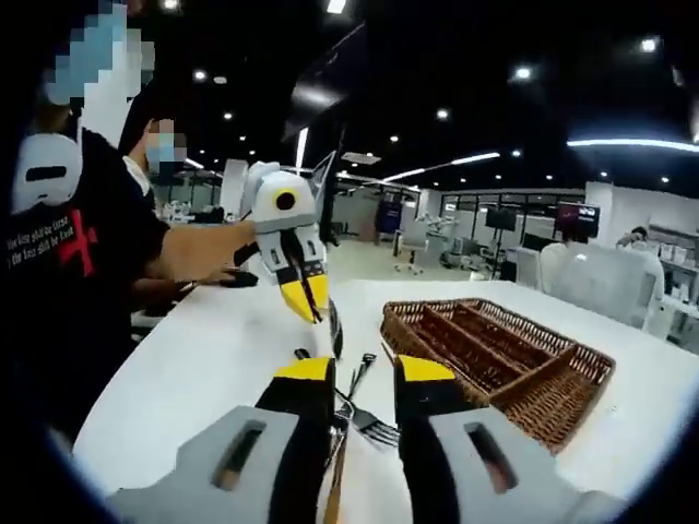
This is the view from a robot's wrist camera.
<question>In this photo, does point (391, 287) lie less than 1000 mm from the point the shot was taken from?</question>
<answer>yes</answer>
<question>How far does the camera sit from point (359, 292), in mm? Leave out the unit.</question>
<answer>597</answer>
<question>How much further from the camera does point (509, 200) appear to be than point (478, 415), in mm? Leave out the unit.</question>
<answer>4658</answer>
<question>Which of these two is further from the camera: point (292, 163), point (487, 294)?</question>
<answer>point (292, 163)</answer>
